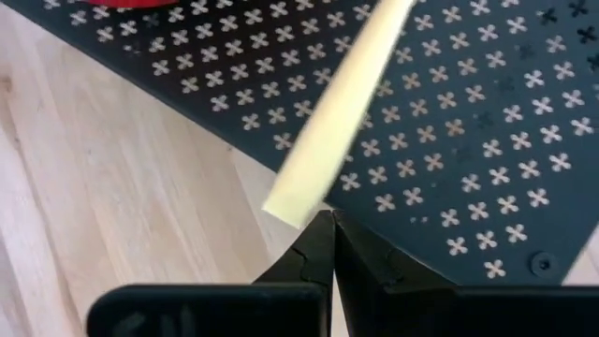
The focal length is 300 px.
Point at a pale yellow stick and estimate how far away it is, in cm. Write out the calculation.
Pixel: (309, 172)
Edges: (322, 96), (362, 118)
Apparent size = √((362 - 322)² + (118 - 96)²) = 46 px
True size ≈ 1.8 cm
Distance = focal length · true size / apparent size = 300 · 1.8 / 46 = 11.7 cm
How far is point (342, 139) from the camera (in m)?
0.12
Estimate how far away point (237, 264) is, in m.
0.26
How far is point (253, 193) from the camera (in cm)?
26.3
